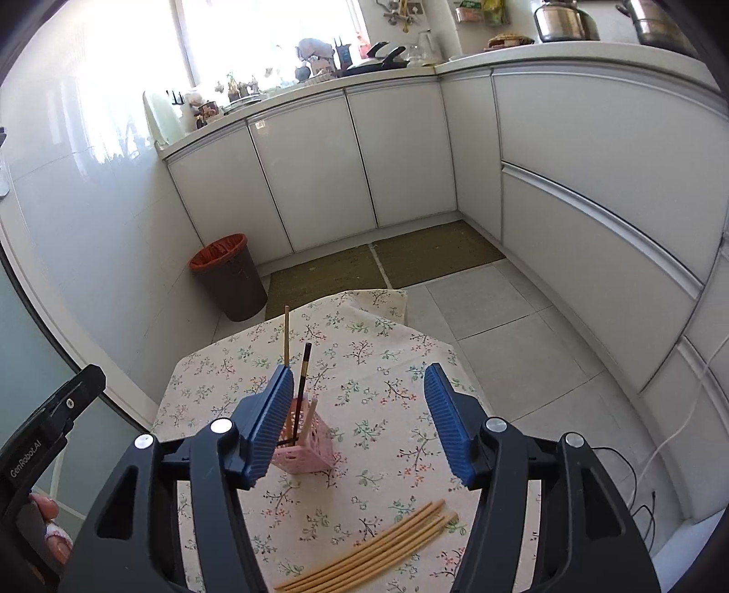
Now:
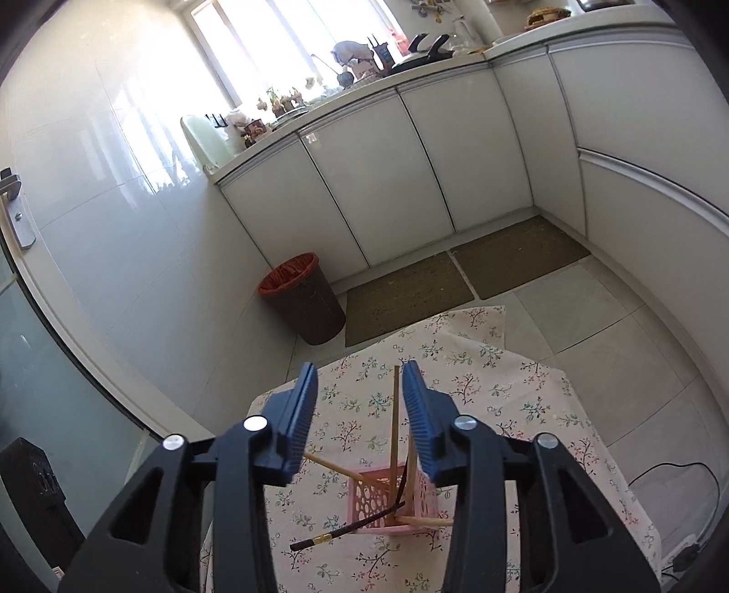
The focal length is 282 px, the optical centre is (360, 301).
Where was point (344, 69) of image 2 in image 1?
[303, 63]
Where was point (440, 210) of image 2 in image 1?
[366, 206]
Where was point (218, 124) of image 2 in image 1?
[175, 101]
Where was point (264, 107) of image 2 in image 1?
[221, 90]
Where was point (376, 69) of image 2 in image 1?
[332, 67]
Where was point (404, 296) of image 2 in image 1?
[323, 281]
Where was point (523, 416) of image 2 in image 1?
[409, 376]
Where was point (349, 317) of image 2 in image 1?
[270, 297]
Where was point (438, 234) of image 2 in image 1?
[362, 227]
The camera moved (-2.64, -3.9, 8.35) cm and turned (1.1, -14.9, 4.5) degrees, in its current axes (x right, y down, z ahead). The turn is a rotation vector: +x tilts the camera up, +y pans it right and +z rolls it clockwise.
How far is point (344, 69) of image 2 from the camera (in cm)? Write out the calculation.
Match in image 1: (303, 63)
Lens distortion: too large to triangulate
Depth by eye ≈ 116.0 cm
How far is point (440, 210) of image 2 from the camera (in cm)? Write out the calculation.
Match in image 1: (366, 206)
Lens distortion: small
Without the rotation = (366, 206) rotated by (-1.1, 14.9, -4.5) degrees = (433, 206)
Disparity in x = 433 − 440 = -7 px, too small to triangulate
Depth by eye ≈ 107.6 cm
